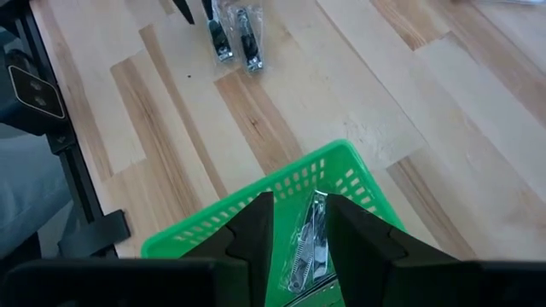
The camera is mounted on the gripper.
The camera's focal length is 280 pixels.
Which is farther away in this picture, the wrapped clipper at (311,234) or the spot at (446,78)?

The spot at (446,78).

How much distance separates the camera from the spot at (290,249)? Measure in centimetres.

21.8 cm.

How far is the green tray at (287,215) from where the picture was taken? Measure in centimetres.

22.5 cm.

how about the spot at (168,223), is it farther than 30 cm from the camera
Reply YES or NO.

NO.

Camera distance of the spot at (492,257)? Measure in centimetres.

20.6 cm.

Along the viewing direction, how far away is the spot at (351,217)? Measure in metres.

0.081 m.

